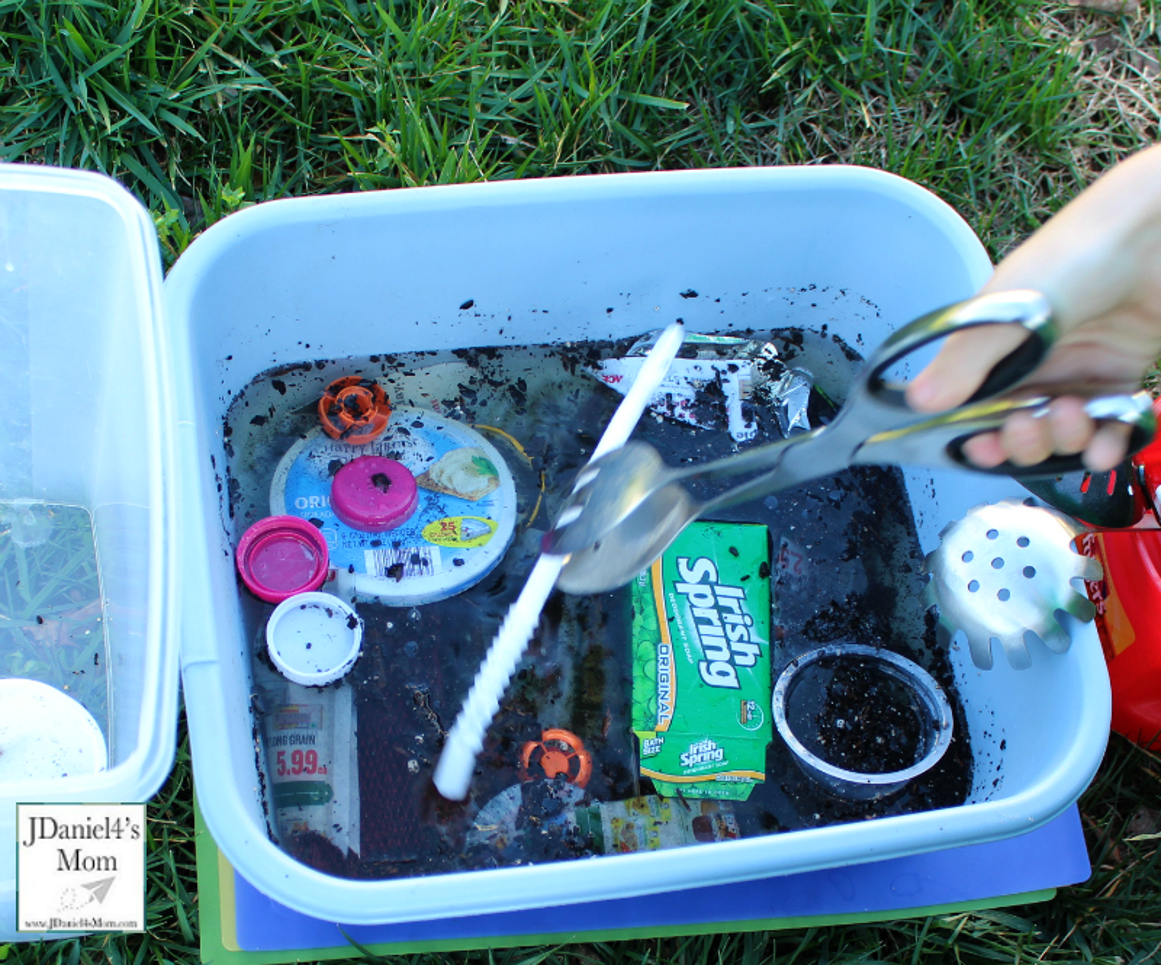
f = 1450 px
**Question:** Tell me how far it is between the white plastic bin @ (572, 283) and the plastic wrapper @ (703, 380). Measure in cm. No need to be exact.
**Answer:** Roughly 8 centimeters.

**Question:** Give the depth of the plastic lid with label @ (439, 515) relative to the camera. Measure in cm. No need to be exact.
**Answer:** About 62 centimeters.

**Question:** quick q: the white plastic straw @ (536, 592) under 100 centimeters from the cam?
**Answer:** Yes.

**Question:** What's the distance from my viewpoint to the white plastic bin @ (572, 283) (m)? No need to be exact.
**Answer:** I'd say 0.62 meters.

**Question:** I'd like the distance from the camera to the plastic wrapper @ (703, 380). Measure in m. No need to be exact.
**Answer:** About 0.65 meters from the camera.

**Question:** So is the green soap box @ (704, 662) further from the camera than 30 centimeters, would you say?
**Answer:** Yes.

